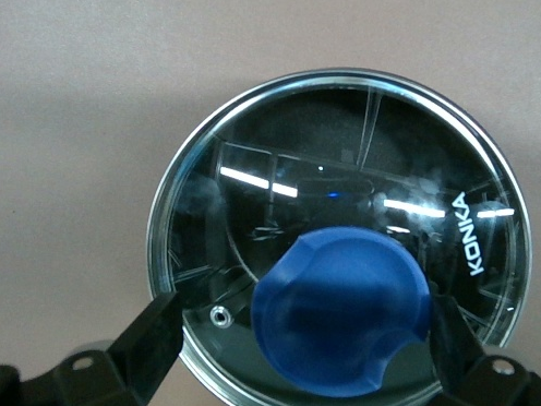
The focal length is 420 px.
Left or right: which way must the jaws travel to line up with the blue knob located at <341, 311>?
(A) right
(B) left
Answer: A
